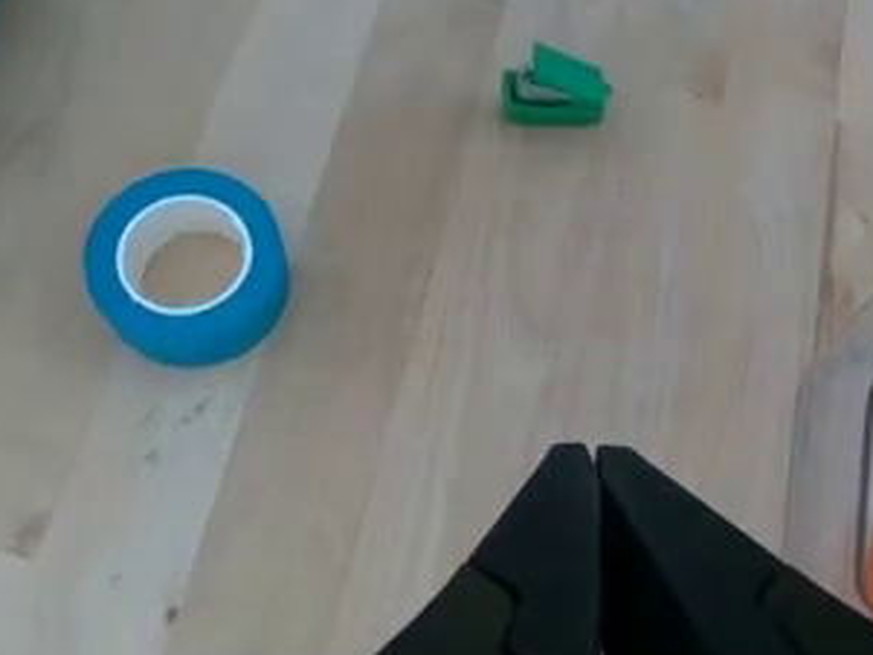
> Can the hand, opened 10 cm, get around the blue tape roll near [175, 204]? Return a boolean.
true
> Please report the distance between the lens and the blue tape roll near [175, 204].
Somewhere near 0.307 m.
